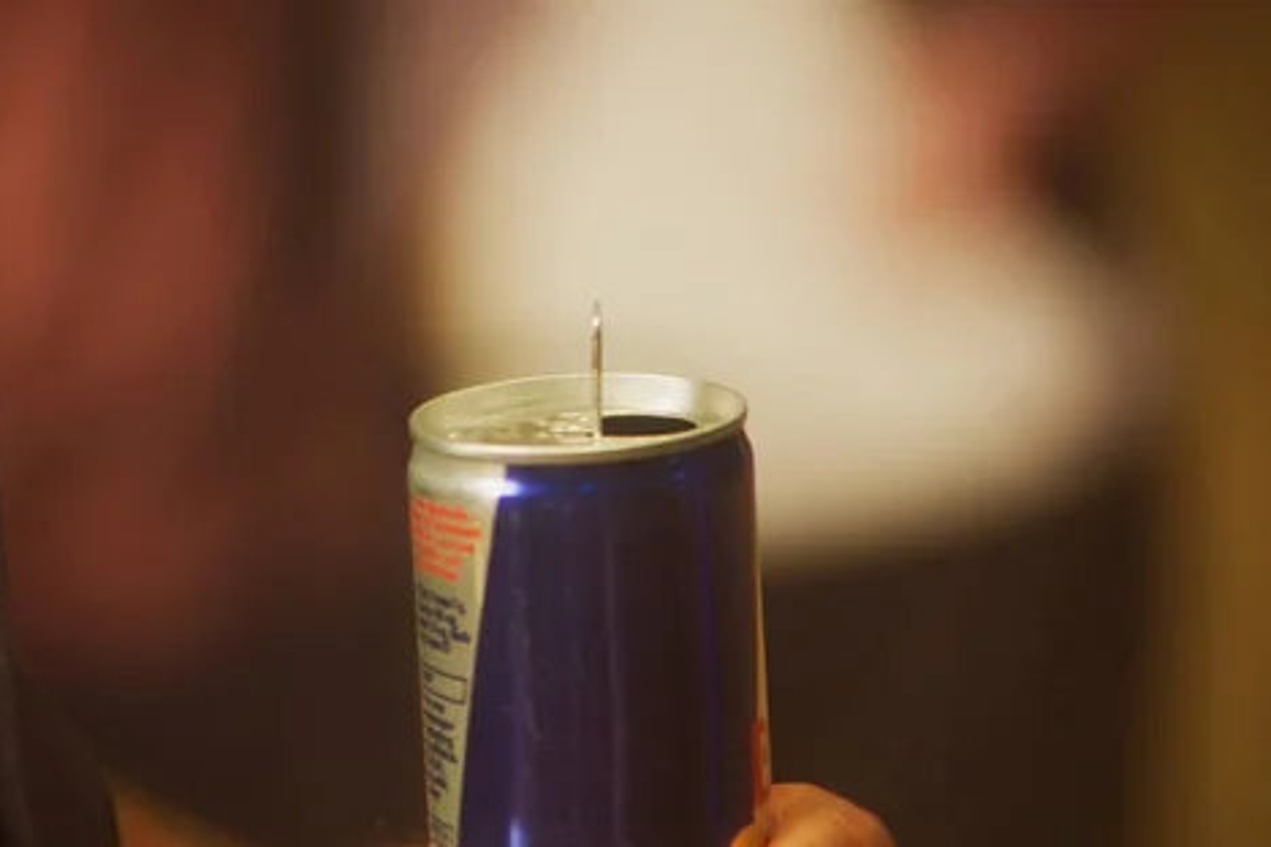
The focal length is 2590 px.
The picture puts the can opening @ 645,424 at a depth of 421 millimetres.
Along its longest axis, the silver can lid @ 577,419 measures 55 millimetres.
